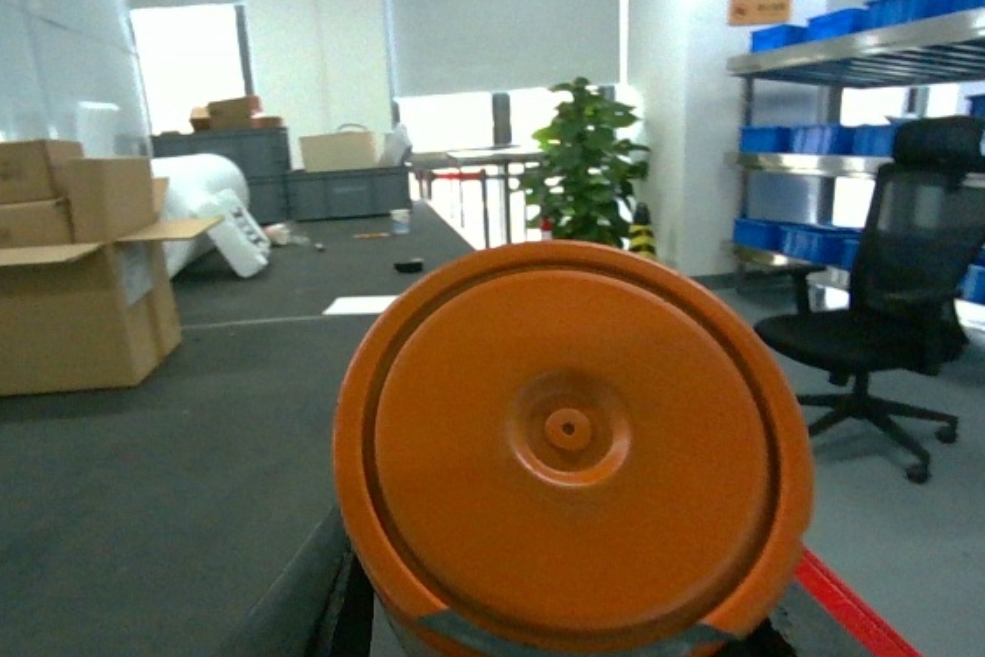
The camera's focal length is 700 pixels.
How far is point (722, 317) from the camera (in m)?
0.069
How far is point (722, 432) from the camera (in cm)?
6.6
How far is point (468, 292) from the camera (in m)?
0.070
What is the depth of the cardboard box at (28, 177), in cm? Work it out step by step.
Real size ≈ 9.2 cm
Endpoints: (25, 142), (31, 199)
Size in pixels = √((31 − 25)² + (199 − 142)²) = 57 px
Depth = focal length × real size / size in pixels = 700 × 9.2 / 57 = 113.0 cm
